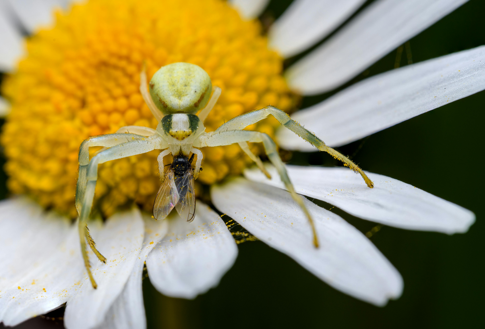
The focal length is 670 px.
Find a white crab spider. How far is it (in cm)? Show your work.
Pixel: (182, 142)
Opposite edges: (80, 166), (296, 123)
Size in pixels = sqrt((296 - 80)^2 + (166 - 123)^2) = 220 px
True size: about 1.3 cm
Depth = focal length * true size / size in pixels = 670 * 1.3 / 220 = 4.0 cm
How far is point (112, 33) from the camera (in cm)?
4.5
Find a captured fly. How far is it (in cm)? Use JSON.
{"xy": [177, 190], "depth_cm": 3.8}
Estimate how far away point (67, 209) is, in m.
0.044
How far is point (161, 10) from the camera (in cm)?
4.6
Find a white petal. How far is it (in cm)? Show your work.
Pixel: (376, 198)
Opposite edges: (244, 171), (473, 222)
Size in pixels = sqrt((473 - 244)^2 + (222 - 171)^2) = 235 px
True size: about 1.2 cm
Depth = focal length * true size / size in pixels = 670 * 1.2 / 235 = 3.4 cm
